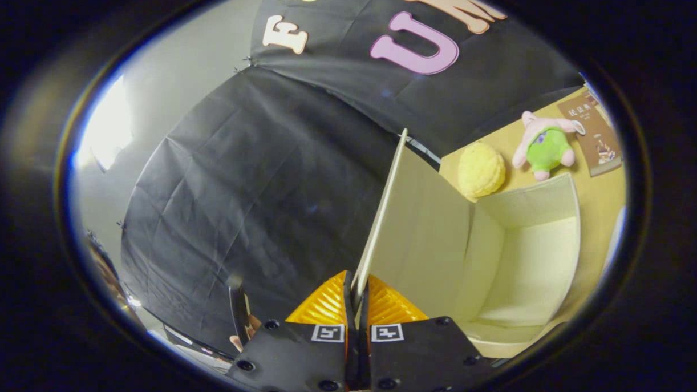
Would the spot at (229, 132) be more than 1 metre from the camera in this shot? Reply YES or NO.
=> NO
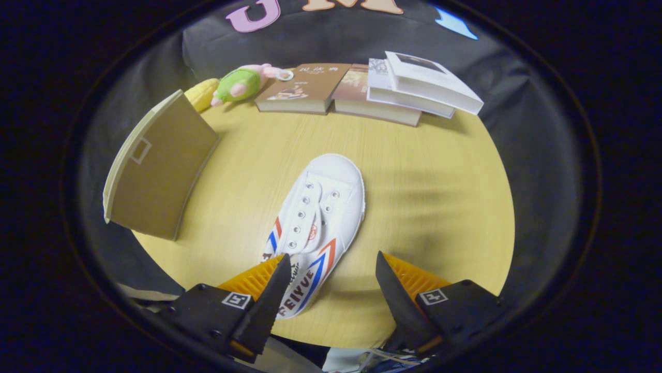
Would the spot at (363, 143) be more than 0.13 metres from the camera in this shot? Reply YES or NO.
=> YES
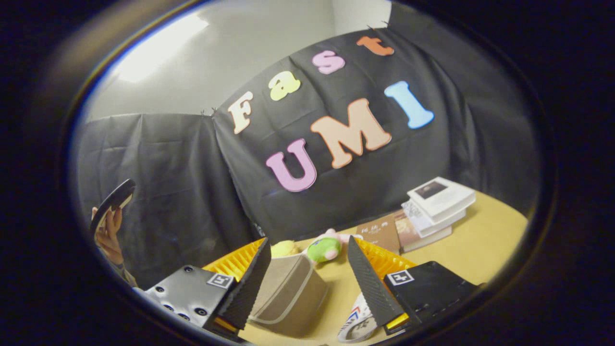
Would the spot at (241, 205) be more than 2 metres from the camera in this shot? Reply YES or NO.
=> NO
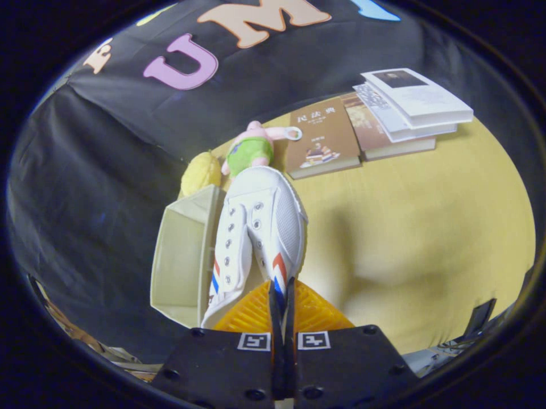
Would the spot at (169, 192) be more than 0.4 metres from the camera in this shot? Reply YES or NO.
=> YES
